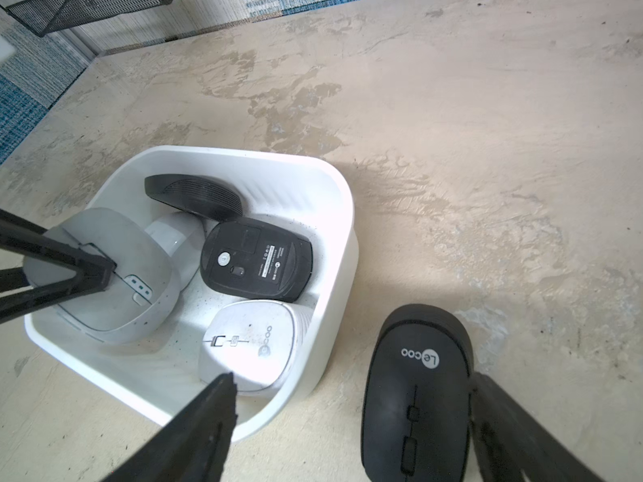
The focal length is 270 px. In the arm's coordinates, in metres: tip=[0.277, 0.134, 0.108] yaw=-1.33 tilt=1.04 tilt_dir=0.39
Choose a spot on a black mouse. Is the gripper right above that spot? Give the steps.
Black mouse: at (417, 390)
Going straight down, the gripper lands at: (383, 402)
Gap right in the picture ~ 0.020 m
Gap up in the picture ~ 0.005 m
Picture right, in the arm's axes = (cos(yaw), sin(yaw)) = (cos(-1.33), sin(-1.33)) = (0.238, -0.971)
Picture up, in the arm's axes = (-sin(yaw), cos(yaw)) = (0.971, 0.238)
Move = gap right * picture right + gap up * picture up = 0.020 * (0.238, -0.971) + 0.005 * (0.971, 0.238) = (0.010, -0.018) m
Goal = tip + move = (0.277, 0.134) + (0.010, -0.018) = (0.287, 0.116) m
Distance to move = sqrt(0.010**2 + (-0.018)**2) = 0.021 m
Lined up (within 0.02 m)? 0.021 >= 0.02, so no
